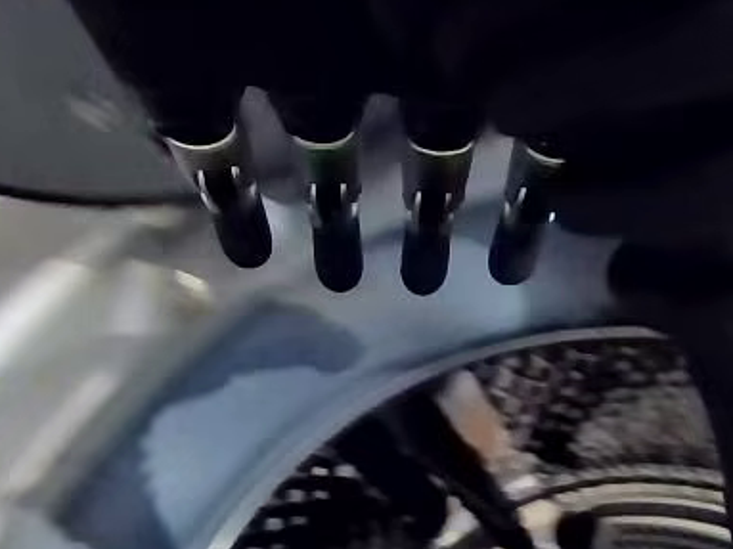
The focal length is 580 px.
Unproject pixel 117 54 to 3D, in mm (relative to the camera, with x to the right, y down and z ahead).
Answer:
(-35, -31, 96)

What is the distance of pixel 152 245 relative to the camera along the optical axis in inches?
9.23

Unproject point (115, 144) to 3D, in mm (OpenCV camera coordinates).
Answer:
(-86, -43, 227)

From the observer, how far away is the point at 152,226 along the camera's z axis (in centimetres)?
23.4

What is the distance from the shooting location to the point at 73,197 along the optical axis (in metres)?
0.229

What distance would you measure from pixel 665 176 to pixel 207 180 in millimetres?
95

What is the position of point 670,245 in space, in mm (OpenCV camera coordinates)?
(36, -4, 66)

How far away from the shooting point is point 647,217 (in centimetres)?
6.7

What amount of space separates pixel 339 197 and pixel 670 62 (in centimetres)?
9.0

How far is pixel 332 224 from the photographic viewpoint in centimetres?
14.8

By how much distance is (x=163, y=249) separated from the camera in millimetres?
235

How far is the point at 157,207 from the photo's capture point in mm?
235

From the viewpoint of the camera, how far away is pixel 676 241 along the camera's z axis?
65mm

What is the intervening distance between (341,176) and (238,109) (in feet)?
0.085

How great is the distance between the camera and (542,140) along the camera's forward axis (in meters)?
0.074

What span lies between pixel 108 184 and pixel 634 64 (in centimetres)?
20.8
